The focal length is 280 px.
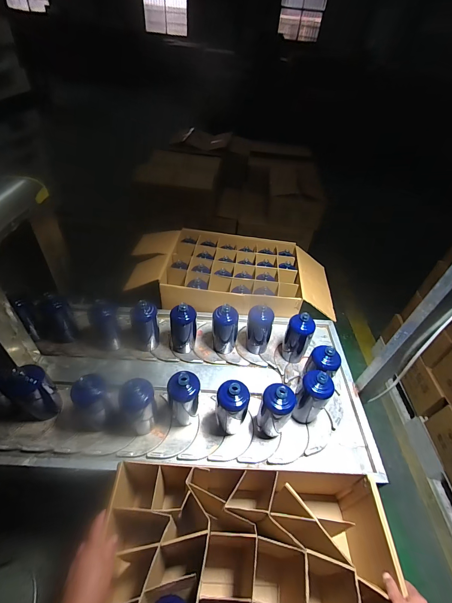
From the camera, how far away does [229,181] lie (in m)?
2.138

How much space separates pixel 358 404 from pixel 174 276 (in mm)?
788

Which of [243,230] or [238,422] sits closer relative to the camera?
[238,422]

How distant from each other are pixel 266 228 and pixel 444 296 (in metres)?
1.426

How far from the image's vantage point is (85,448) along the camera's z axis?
0.726 m

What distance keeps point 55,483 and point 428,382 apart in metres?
1.855

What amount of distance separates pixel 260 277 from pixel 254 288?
7.5 cm

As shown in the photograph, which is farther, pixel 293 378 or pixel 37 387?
pixel 293 378

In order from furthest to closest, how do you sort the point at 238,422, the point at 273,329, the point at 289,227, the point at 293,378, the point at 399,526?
the point at 289,227 > the point at 399,526 > the point at 273,329 > the point at 293,378 > the point at 238,422

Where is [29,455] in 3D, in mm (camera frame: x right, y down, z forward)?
(-481, 377, 685)

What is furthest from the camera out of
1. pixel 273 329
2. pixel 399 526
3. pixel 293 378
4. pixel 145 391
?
pixel 399 526

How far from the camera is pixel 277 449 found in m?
0.751

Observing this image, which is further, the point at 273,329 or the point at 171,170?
the point at 171,170

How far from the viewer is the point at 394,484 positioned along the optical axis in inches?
52.48

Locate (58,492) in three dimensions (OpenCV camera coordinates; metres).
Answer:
(-0.747, 0.854, 1.252)

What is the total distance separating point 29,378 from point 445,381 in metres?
1.689

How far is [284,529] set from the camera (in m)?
0.555

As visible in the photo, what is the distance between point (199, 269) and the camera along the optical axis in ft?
3.711

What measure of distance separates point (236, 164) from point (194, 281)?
1.439 meters

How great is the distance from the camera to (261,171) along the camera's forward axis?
2156mm

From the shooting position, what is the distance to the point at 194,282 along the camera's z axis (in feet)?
3.483

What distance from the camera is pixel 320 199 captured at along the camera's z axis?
73.05 inches

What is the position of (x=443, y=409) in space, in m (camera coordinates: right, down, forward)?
(1.034, 0.515, 1.333)
